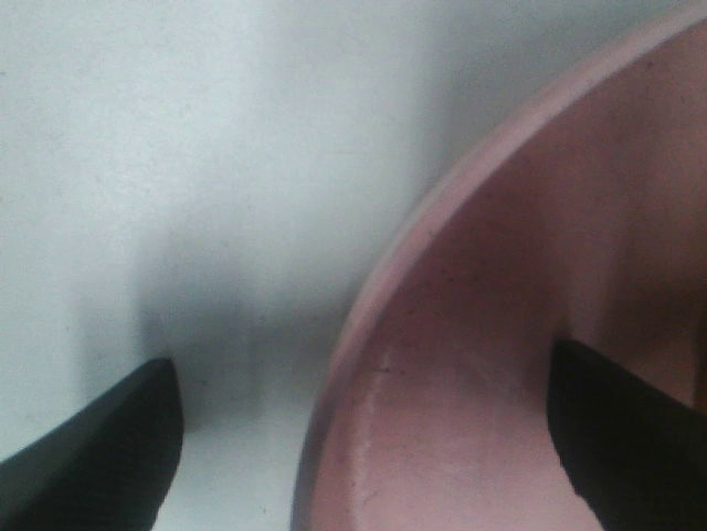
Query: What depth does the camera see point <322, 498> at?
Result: about 0.120 meters
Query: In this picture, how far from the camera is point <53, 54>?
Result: about 0.100 meters
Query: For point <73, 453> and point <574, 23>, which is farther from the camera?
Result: point <574, 23>
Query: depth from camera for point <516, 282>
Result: about 0.108 meters
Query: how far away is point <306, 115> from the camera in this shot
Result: about 0.104 meters
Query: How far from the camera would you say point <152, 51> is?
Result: about 0.100 meters
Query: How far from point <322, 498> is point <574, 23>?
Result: about 0.108 meters
